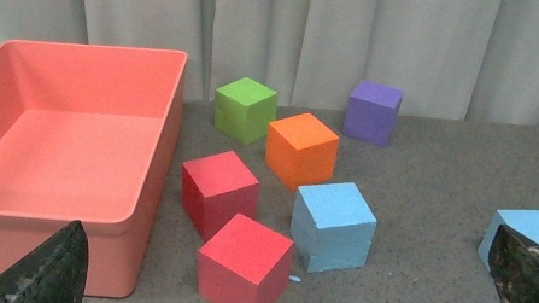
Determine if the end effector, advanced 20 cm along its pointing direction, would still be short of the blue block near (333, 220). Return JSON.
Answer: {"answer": true}
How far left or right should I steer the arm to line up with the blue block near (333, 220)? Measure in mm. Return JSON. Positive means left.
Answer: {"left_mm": -76}
